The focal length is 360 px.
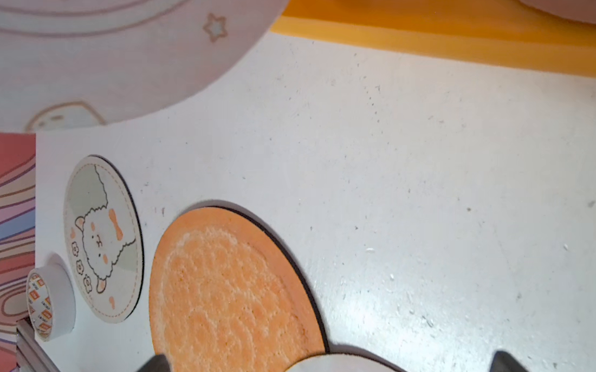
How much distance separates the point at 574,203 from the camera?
160 millimetres

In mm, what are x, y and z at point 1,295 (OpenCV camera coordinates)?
(-444, 154, 615)

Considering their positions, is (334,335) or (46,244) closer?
(334,335)

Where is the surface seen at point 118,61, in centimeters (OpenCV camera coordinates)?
(-4.4, -2.9, 9.6)

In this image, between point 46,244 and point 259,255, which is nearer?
point 259,255

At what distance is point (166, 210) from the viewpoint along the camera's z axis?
14.41 inches

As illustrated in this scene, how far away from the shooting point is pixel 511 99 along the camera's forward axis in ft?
0.564

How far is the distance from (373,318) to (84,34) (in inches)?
8.18

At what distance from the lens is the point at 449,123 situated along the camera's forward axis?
0.631 ft

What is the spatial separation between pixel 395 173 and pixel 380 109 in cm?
3.8

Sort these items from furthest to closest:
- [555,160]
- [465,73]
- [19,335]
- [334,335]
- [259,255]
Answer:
[19,335] > [259,255] > [334,335] > [465,73] > [555,160]

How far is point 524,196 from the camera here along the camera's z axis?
0.566 feet

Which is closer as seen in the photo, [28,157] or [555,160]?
[555,160]

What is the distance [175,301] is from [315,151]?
204 millimetres

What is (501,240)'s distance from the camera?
18.2 centimetres

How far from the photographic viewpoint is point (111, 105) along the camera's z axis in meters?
0.102

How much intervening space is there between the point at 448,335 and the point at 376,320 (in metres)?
0.046

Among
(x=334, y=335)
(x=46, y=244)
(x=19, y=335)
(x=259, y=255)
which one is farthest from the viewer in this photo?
(x=19, y=335)

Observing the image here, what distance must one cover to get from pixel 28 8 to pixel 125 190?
343 millimetres

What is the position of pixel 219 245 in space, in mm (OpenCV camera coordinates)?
(-63, 45, 313)

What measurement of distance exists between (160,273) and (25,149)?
0.357 metres

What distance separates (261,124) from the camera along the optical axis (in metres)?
0.279

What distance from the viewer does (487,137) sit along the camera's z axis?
0.594 feet
